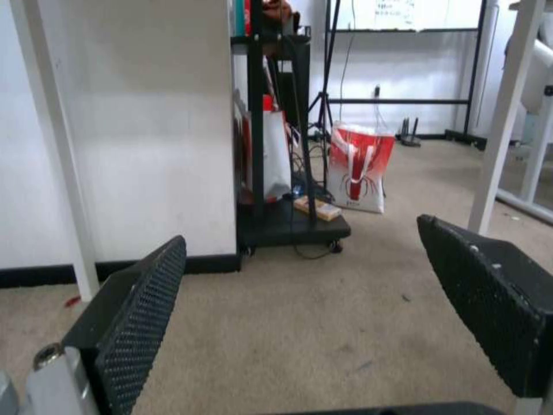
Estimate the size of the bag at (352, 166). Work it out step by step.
True size ≈ 25.3 cm
Edges: (329, 163), (384, 172)
Apparent size = √((384 - 329)² + (172 - 163)²) = 56 px
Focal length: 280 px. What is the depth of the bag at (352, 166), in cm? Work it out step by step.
Depth = focal length × true size / apparent size = 280 × 25.3 / 56 = 126.5 cm
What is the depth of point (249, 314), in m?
0.767
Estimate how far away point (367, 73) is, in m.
2.842
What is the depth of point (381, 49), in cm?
279.5
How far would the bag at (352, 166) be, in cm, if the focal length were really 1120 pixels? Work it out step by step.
Depth = focal length × true size / apparent size = 1120 × 25.3 / 56 = 506.0 cm
